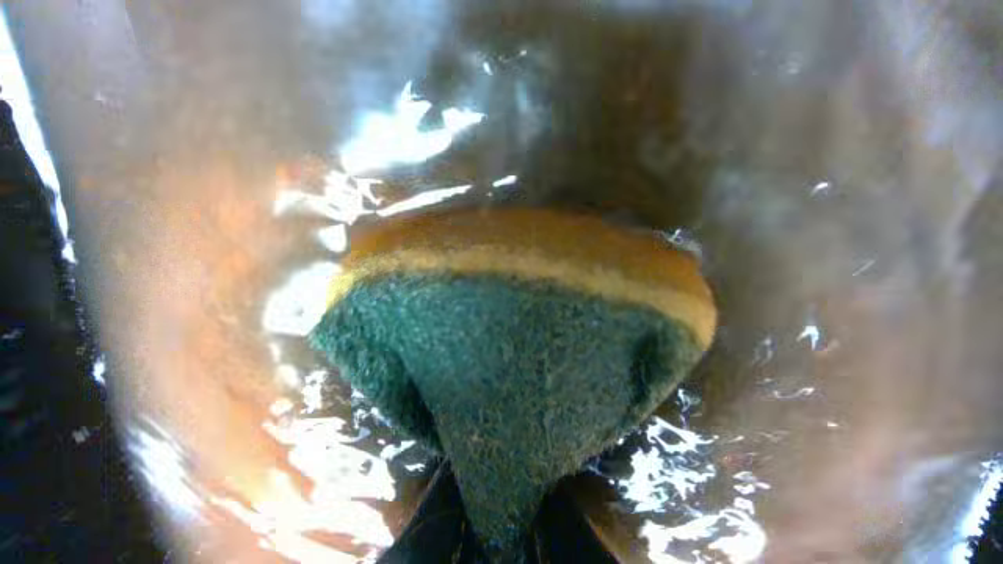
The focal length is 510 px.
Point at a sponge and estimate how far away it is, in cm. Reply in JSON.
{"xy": [517, 323], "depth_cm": 7.2}
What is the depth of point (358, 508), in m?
0.111
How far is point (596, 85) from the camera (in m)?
0.074
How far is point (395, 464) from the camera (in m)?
0.105
